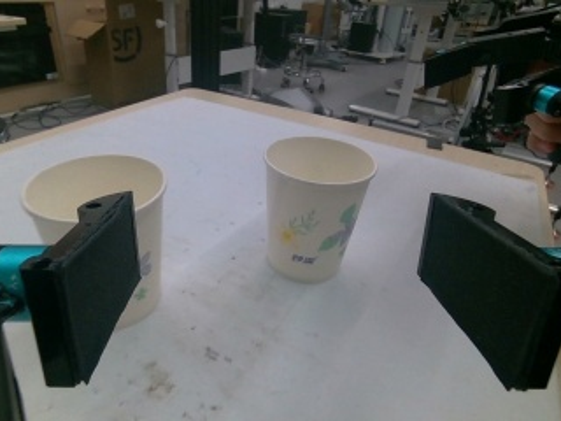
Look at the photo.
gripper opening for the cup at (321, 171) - 0.06 meters
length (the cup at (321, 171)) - 0.10 meters
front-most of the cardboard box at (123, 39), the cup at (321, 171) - the cup
